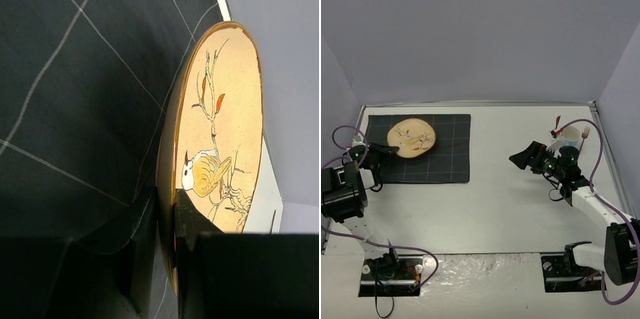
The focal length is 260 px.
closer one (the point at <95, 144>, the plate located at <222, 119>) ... The point at <95, 144>
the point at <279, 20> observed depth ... 36.8 cm
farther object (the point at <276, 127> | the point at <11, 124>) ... The point at <276, 127>
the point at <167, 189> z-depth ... 12.0 cm
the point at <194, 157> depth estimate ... 17.5 cm
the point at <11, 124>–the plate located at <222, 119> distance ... 14.9 cm
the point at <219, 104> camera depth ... 19.9 cm
